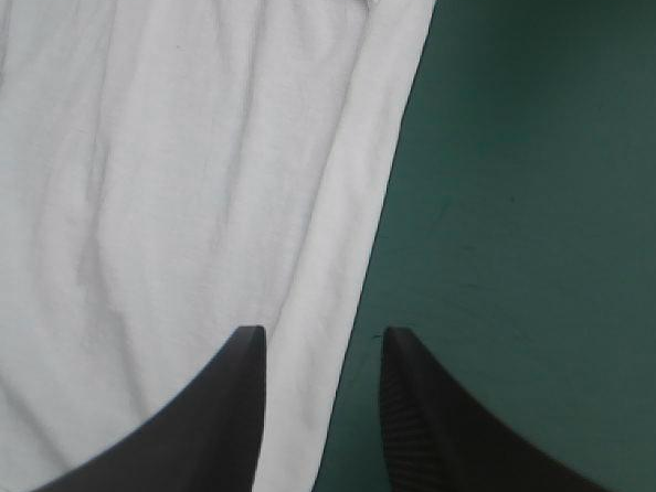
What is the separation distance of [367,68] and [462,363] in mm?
184

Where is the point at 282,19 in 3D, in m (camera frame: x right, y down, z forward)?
(-0.031, -0.153, 0.361)

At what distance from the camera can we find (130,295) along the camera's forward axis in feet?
1.01

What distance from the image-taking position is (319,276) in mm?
295

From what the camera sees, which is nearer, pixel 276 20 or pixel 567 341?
pixel 567 341

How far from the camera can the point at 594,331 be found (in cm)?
27.6

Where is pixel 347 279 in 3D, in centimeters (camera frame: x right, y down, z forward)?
(1.0, 1.8, 29.5)

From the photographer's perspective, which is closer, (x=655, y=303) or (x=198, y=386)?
(x=198, y=386)

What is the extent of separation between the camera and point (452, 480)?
0.222 ft

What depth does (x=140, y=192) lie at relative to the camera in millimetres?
329

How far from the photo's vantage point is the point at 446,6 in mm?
353

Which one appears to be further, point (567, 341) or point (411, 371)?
point (567, 341)

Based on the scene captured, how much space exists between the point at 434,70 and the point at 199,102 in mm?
150

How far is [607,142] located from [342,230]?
0.16 metres

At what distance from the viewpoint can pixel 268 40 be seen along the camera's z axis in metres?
0.35

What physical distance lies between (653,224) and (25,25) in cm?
42.0

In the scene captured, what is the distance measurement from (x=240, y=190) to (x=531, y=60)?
0.635 feet

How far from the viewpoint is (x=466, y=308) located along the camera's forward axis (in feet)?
0.94

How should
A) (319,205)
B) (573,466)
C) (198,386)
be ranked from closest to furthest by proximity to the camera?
1. (198,386)
2. (573,466)
3. (319,205)

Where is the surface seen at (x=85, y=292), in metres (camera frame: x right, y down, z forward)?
(-0.138, 0.027, 0.311)

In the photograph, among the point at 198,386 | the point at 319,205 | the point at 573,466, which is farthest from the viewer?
the point at 319,205

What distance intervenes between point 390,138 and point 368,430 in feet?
0.53

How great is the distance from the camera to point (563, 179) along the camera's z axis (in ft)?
1.00
